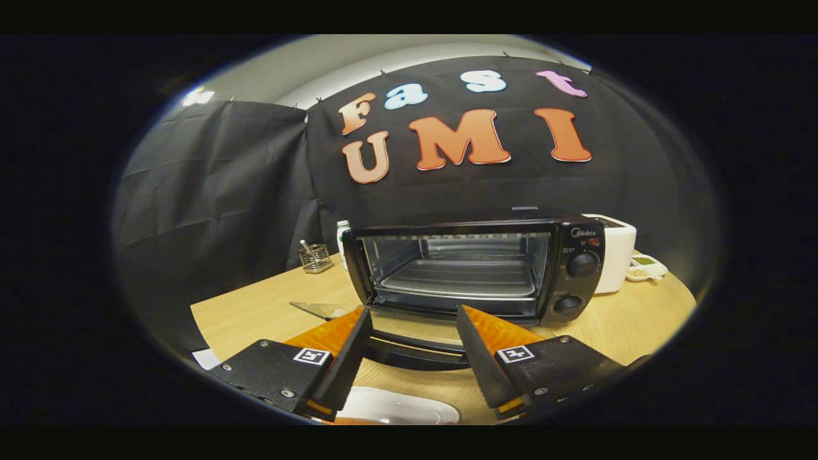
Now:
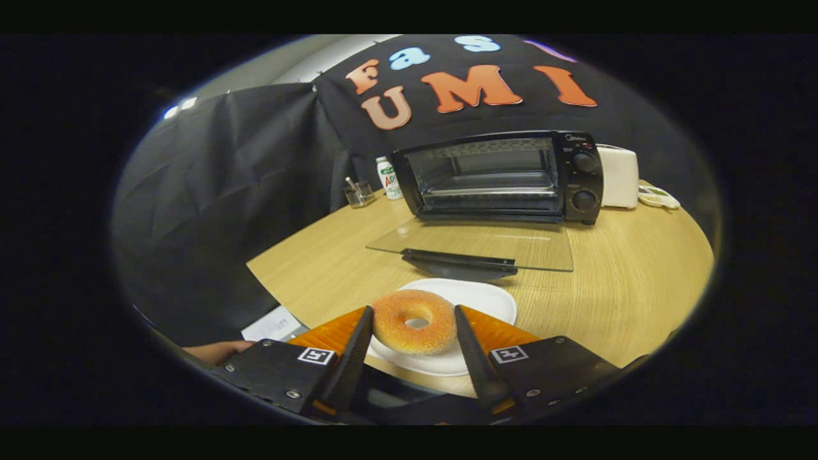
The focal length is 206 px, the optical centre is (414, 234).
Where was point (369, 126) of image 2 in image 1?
[344, 176]
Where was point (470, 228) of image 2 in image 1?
[426, 330]
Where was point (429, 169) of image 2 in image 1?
[387, 254]
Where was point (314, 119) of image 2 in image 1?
[293, 156]
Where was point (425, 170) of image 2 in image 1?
[382, 255]
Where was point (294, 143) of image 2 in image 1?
[265, 181]
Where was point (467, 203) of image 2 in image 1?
[427, 300]
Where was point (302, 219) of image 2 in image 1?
[259, 266]
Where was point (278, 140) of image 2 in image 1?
[251, 174]
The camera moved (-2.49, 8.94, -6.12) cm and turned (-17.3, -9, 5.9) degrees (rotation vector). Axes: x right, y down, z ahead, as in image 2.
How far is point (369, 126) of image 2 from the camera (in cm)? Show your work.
In image 1: (344, 176)
Lens distortion: too large to triangulate
Depth by eye ≈ 101.0 cm
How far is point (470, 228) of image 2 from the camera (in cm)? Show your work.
In image 1: (426, 330)
Lens distortion: too large to triangulate
Depth by eye ≈ 38.8 cm
